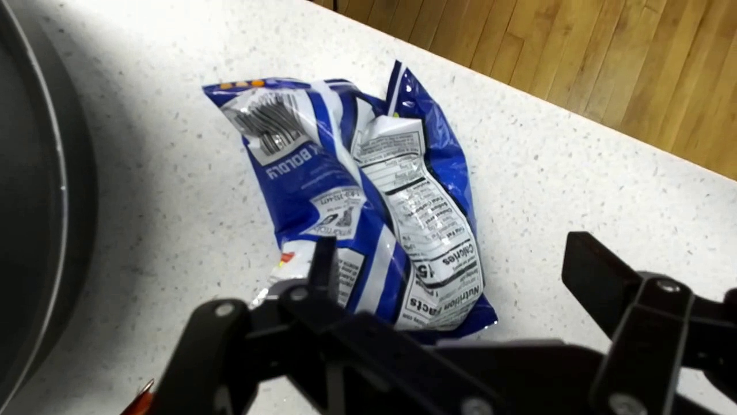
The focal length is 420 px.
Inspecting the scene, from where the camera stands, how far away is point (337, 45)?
0.222 m

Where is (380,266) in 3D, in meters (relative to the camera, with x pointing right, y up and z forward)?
(0.003, -0.027, 0.180)

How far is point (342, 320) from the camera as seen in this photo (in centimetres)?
9.7

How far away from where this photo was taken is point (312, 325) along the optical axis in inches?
3.85

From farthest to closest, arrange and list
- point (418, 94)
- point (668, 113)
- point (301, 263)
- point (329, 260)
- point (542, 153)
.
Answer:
point (668, 113) → point (542, 153) → point (418, 94) → point (301, 263) → point (329, 260)

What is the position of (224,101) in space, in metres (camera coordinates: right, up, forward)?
(-0.060, 0.041, 0.172)

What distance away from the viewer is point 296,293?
0.113 meters

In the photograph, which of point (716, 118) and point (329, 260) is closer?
point (329, 260)

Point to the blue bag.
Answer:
(368,201)

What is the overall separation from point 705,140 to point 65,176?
157.7 cm

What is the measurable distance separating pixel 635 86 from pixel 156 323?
1.380 meters

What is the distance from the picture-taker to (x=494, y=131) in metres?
0.237

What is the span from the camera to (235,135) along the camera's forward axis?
0.218m

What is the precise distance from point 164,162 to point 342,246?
107 mm

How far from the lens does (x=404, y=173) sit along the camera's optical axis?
0.665 feet

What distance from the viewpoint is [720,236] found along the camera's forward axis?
0.260m

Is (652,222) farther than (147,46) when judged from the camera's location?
Yes

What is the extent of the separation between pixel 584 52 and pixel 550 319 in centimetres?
116.6
